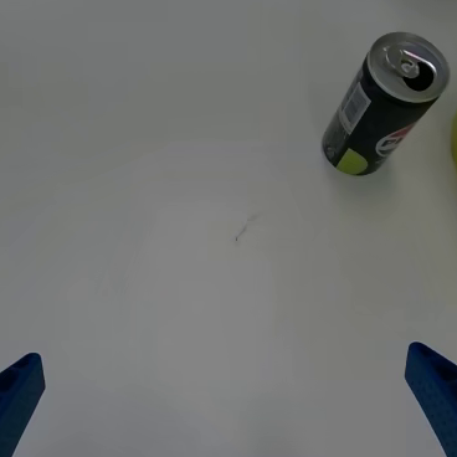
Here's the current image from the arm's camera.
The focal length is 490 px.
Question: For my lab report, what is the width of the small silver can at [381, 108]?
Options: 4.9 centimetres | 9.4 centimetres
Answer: 4.9 centimetres

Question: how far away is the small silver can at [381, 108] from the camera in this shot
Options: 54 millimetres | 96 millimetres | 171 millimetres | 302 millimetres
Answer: 302 millimetres

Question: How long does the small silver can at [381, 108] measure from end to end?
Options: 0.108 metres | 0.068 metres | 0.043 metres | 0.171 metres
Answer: 0.108 metres

